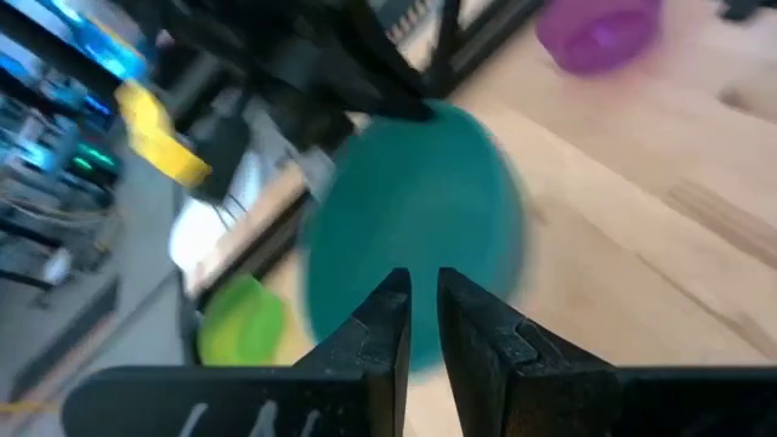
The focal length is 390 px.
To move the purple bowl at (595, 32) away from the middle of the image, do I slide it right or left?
right
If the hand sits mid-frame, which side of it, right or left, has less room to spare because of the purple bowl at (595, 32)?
right
